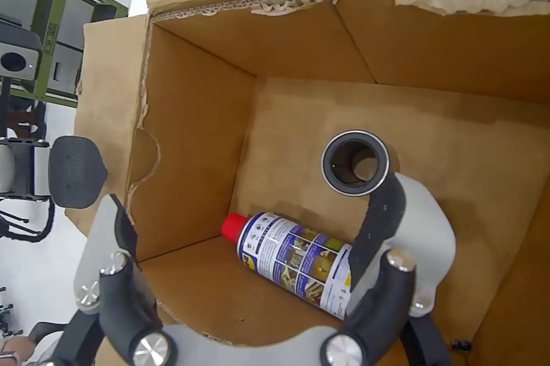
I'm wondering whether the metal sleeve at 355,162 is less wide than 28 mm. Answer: no
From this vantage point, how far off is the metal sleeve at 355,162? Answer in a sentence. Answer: The camera's distance to the metal sleeve at 355,162 comes out to 243 mm.
